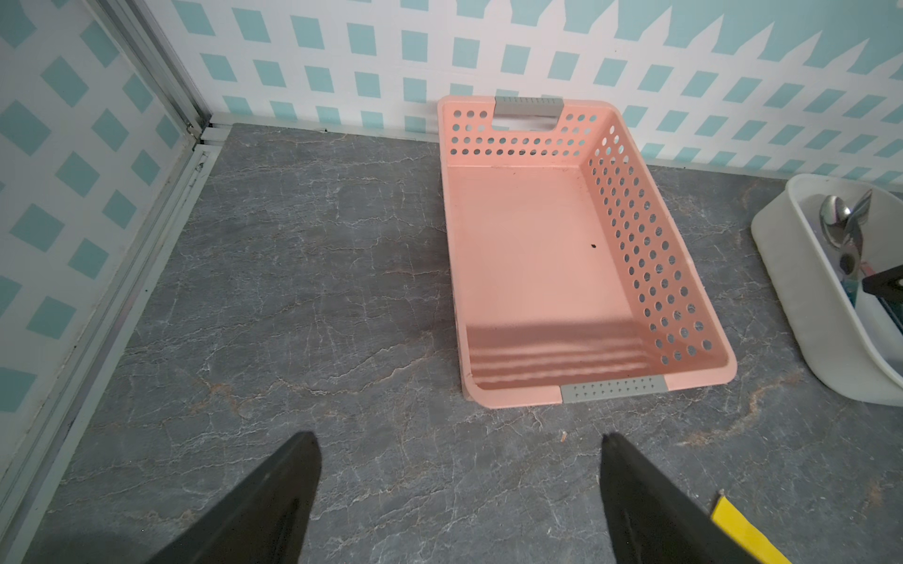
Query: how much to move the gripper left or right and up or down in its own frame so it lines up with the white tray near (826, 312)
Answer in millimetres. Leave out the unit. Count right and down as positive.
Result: [+369, +86]
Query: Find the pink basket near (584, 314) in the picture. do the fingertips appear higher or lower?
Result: lower
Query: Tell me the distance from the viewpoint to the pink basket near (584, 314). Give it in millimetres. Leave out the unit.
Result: 333
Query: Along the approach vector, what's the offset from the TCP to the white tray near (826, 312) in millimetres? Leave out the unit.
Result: 196
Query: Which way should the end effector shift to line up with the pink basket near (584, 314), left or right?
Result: right
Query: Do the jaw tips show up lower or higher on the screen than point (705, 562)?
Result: higher
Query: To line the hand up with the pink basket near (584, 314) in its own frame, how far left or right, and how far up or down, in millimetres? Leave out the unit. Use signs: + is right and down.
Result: [+137, +98]
